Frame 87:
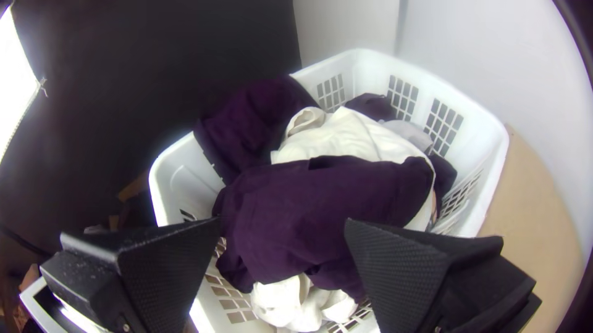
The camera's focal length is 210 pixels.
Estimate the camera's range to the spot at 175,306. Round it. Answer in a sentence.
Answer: The picture puts the spot at 175,306 at a depth of 6 centimeters.
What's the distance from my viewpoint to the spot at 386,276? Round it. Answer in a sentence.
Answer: The distance between the lens and the spot at 386,276 is 7 centimeters.
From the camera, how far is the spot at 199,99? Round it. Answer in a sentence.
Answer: Along the camera's viewing axis, the spot at 199,99 is 82 centimeters out.
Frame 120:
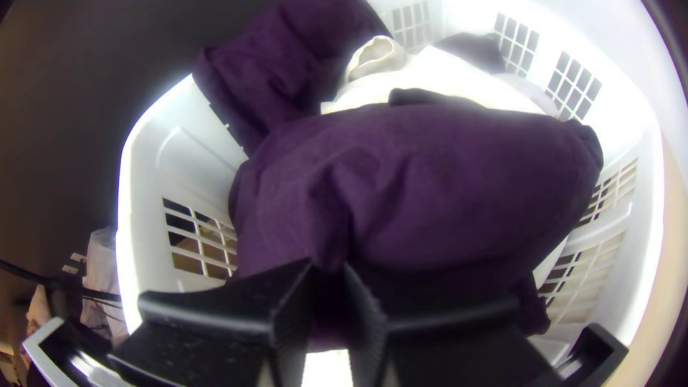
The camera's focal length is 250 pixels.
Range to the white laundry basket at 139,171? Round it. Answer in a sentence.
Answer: The distance between the lens and the white laundry basket at 139,171 is 19 centimeters.
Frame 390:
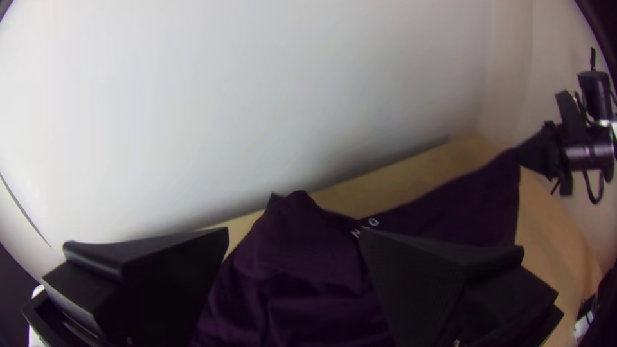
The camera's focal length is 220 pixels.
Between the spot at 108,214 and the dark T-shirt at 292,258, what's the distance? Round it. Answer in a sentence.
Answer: Measured point to point, the spot at 108,214 and the dark T-shirt at 292,258 are 49 centimeters apart.
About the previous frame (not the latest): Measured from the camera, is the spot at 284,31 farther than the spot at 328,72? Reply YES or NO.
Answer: NO
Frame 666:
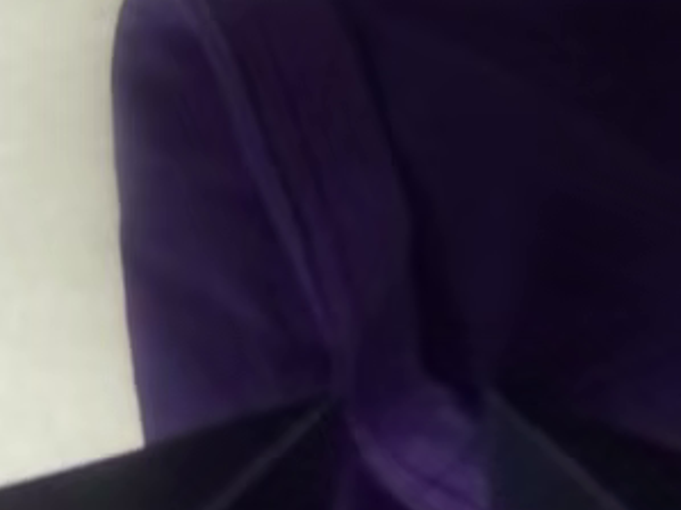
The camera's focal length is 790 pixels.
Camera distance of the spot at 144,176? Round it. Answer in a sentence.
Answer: From the viewpoint of this photo, the spot at 144,176 is 13 centimeters away.
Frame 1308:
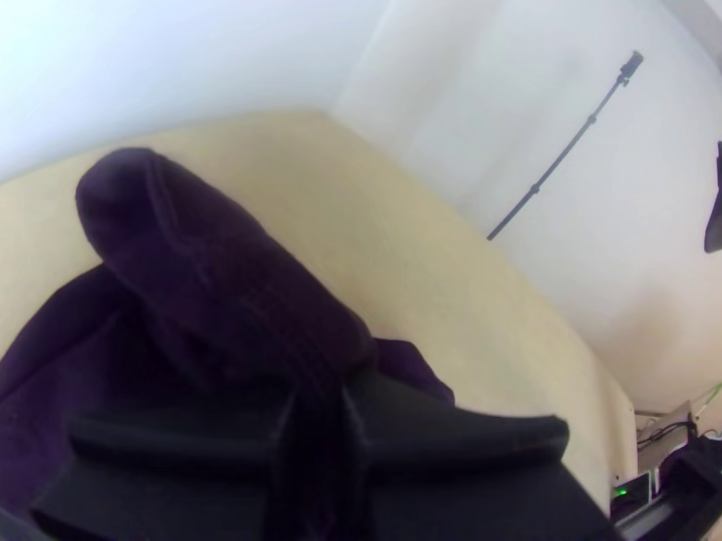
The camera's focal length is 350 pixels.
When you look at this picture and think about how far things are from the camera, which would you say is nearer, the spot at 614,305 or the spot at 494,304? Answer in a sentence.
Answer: Looking at the spot at 614,305 and the spot at 494,304, the camera sits closer to the spot at 494,304.
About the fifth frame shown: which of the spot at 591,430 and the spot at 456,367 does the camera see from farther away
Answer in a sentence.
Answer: Between the spot at 591,430 and the spot at 456,367, the more distant from the lens is the spot at 591,430.
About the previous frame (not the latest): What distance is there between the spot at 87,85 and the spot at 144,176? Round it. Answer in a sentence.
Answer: The spot at 87,85 and the spot at 144,176 sit about 2 centimeters from each other.
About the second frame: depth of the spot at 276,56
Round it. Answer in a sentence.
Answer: The spot at 276,56 appears at a camera distance of 22 centimeters.
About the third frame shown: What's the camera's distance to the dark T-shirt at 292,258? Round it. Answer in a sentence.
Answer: The dark T-shirt at 292,258 appears at a camera distance of 25 centimeters.
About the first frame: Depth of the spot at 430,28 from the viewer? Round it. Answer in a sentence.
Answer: The z-distance from the camera to the spot at 430,28 is 38 centimeters.
